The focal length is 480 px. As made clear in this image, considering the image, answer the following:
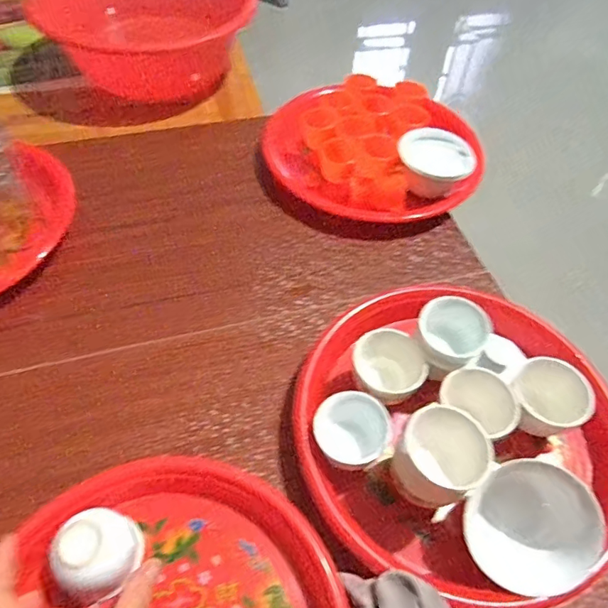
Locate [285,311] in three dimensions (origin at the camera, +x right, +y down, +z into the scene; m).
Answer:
(-0.018, 0.007, 0.465)

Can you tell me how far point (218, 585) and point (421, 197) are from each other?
402 millimetres

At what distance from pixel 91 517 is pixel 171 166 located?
15.27 inches

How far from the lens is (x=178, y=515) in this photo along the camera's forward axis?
13.62 inches

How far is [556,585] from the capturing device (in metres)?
0.311

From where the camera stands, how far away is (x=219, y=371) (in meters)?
0.432

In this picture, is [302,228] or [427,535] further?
[302,228]

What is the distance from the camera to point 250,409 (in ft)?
1.344

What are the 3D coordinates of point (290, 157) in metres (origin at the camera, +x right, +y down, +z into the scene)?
(-0.016, -0.167, 0.546)

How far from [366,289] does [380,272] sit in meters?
0.027

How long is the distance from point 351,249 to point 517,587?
1.048 ft

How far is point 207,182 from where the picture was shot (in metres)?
0.551

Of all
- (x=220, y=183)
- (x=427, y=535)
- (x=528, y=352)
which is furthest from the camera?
(x=220, y=183)

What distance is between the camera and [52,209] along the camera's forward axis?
0.502 meters

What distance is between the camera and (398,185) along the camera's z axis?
514mm

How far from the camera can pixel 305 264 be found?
19.28 inches

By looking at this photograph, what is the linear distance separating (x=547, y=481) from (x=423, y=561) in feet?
0.345

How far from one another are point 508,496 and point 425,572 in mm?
80

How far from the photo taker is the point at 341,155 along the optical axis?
20.54 inches

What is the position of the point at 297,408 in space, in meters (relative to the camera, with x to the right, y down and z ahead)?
(-0.005, 0.081, 0.375)

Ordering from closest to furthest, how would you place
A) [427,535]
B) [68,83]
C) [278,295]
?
[427,535]
[278,295]
[68,83]

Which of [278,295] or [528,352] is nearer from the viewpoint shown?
[528,352]

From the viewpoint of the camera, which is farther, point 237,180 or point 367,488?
point 237,180
